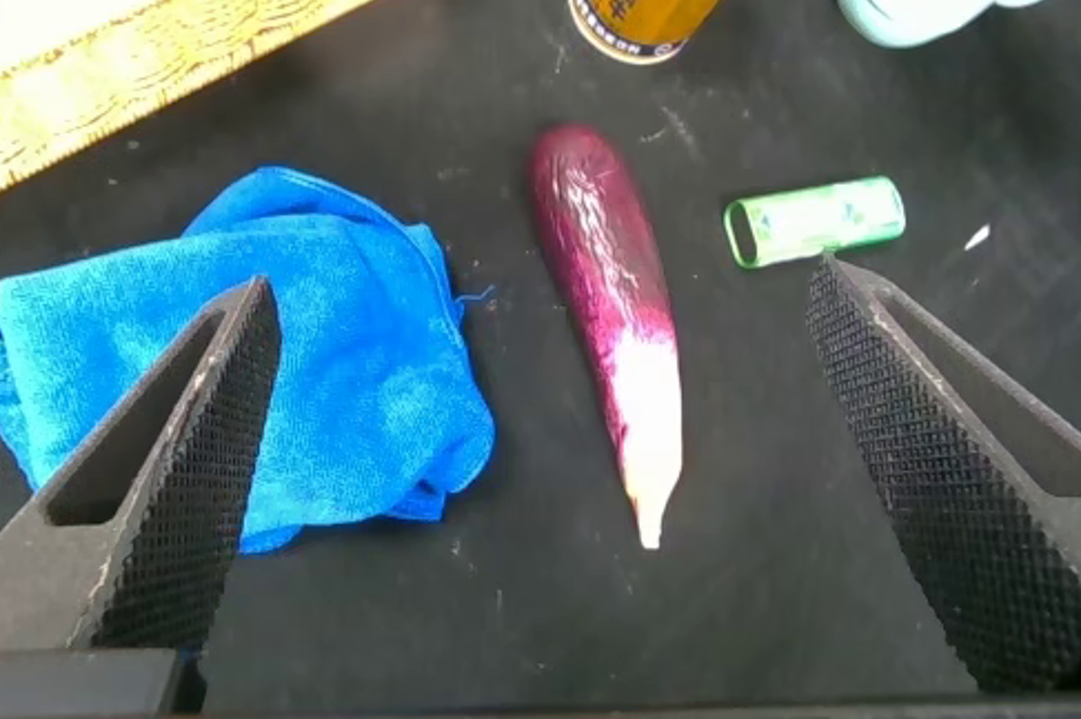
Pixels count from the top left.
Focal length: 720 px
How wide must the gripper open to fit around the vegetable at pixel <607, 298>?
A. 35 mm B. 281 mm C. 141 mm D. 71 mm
A.

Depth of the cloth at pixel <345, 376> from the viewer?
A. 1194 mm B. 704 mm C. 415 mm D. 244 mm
D.

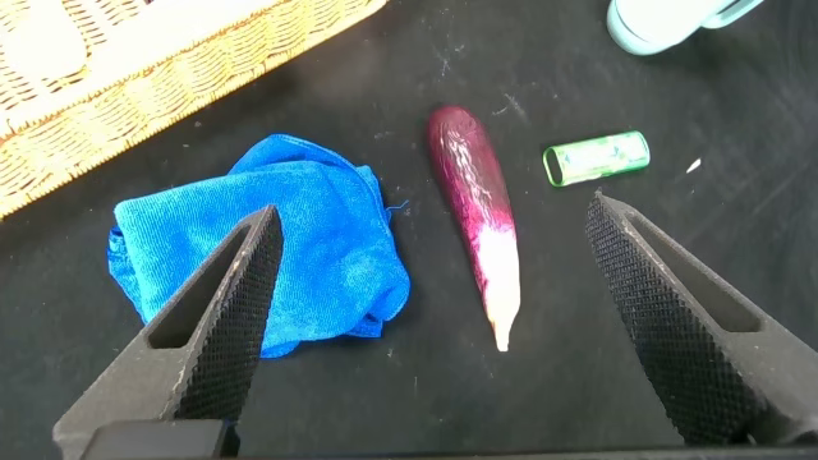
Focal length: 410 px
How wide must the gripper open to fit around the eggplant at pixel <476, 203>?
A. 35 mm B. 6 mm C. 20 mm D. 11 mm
A.

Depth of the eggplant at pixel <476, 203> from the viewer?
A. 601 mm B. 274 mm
B.

